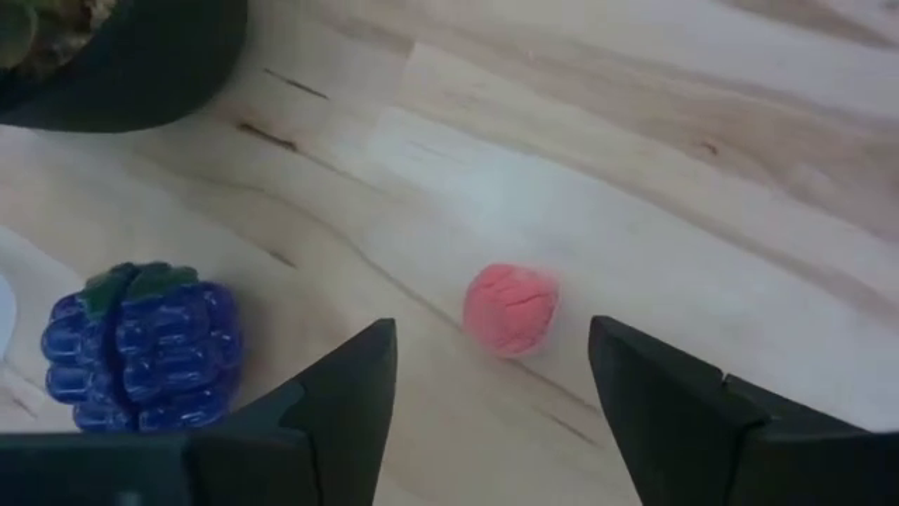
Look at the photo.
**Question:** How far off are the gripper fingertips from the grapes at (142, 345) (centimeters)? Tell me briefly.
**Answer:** approx 9.1 centimeters

